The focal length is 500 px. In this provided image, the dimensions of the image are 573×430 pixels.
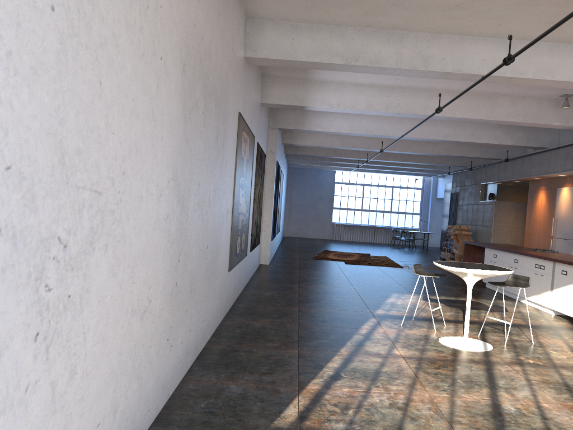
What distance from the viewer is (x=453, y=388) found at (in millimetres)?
4368

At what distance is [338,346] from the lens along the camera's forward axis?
5468mm

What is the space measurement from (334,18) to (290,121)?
6.10m

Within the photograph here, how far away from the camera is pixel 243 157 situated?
23.9 ft

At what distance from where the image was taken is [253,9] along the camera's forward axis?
6.30 meters

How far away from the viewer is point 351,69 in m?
6.89

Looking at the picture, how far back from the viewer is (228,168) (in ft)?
19.5

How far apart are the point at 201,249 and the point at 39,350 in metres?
2.88

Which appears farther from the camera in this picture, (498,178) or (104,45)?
(498,178)

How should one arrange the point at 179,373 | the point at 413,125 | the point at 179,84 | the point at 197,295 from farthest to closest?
1. the point at 413,125
2. the point at 197,295
3. the point at 179,373
4. the point at 179,84

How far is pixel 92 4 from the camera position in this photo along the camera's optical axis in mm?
1956

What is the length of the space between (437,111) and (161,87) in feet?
20.9

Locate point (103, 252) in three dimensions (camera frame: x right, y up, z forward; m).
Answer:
(-0.92, -0.12, 2.25)

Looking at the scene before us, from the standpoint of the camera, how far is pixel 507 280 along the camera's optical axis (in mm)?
6482

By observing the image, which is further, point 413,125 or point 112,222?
point 413,125

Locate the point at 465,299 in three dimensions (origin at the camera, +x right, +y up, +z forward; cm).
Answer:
(298, -138, 934)

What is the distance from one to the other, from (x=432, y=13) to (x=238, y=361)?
4641 millimetres

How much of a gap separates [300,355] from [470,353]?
1.99m

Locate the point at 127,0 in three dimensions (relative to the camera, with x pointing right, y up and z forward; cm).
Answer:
(-84, 106, 233)

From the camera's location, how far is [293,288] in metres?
9.24

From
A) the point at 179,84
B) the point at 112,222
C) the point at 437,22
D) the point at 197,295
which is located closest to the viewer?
the point at 112,222

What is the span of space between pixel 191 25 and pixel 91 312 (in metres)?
2.32

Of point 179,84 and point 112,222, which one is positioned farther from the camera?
point 179,84
